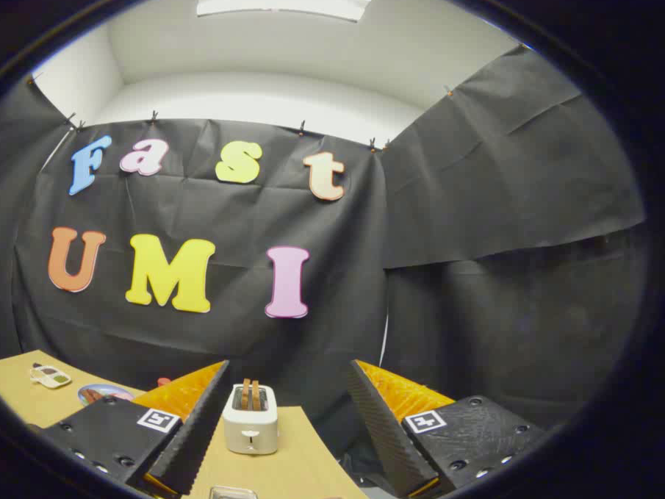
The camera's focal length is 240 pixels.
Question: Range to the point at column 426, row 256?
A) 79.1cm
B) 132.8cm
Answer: A) 79.1cm

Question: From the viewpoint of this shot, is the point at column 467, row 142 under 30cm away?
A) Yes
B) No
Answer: B) No

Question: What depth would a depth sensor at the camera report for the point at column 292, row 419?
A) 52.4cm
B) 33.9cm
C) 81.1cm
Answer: A) 52.4cm

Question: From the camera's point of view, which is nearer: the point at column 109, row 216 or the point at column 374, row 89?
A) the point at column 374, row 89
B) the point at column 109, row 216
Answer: B) the point at column 109, row 216

